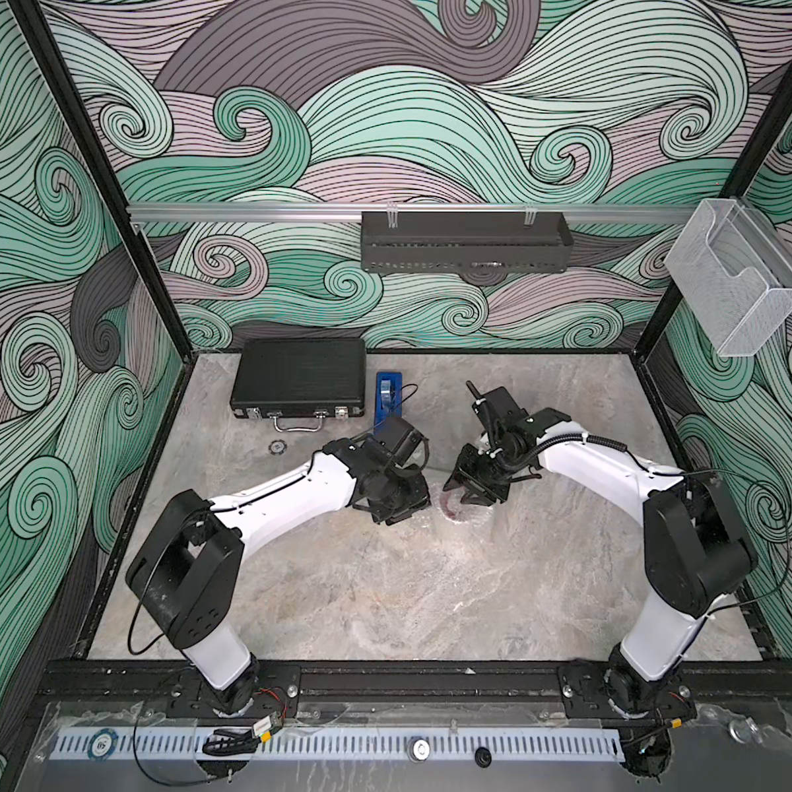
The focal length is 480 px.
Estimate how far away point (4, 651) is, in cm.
69.6
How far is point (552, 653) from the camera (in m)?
0.792
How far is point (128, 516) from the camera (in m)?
0.993
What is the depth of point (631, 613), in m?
0.834
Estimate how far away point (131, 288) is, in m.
1.036
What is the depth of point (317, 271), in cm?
110.9
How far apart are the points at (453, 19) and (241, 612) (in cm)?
102.9
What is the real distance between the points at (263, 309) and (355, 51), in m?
0.582
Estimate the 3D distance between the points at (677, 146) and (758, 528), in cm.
72.2
